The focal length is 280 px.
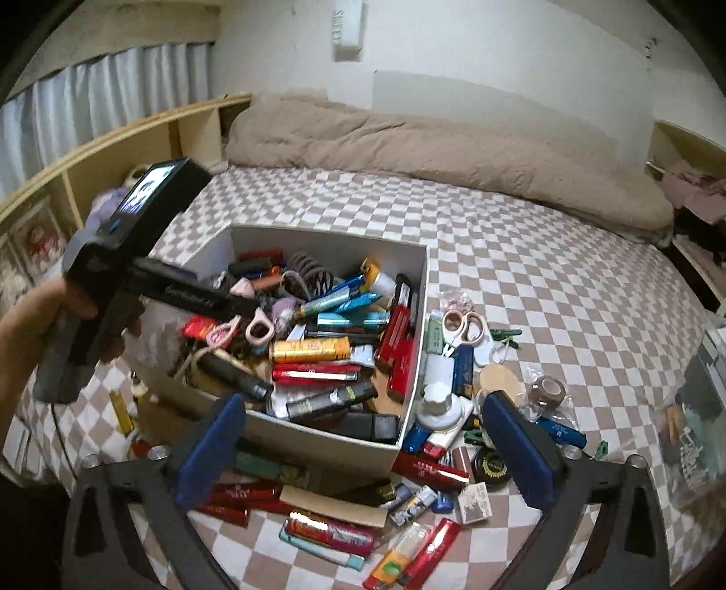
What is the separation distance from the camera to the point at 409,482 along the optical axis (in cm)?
24.3

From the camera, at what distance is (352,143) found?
88.1cm

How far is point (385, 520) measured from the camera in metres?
0.191

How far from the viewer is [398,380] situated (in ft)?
0.892

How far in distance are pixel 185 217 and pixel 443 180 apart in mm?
821

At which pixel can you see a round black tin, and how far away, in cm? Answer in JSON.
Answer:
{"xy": [492, 465], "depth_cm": 23.5}

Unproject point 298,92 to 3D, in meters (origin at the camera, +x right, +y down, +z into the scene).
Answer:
(-0.288, -0.936, 0.903)

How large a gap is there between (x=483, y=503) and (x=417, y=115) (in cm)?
119.8

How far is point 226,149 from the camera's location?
911 millimetres

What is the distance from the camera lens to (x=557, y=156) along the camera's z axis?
72.5cm

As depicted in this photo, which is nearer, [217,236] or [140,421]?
[140,421]

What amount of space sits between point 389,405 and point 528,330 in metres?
0.288

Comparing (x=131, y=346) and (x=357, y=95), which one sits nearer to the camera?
(x=131, y=346)

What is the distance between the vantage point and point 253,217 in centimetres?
64.3

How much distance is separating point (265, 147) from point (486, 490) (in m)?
1.154

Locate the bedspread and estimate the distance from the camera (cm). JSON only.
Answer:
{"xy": [545, 254], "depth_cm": 57.0}

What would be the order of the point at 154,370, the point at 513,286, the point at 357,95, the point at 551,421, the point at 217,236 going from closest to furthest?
the point at 154,370 < the point at 551,421 < the point at 217,236 < the point at 513,286 < the point at 357,95

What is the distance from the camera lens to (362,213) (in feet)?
2.151

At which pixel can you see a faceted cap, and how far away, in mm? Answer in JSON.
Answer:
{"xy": [438, 404], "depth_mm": 262}

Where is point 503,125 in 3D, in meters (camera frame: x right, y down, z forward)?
(0.591, -0.799, 0.895)
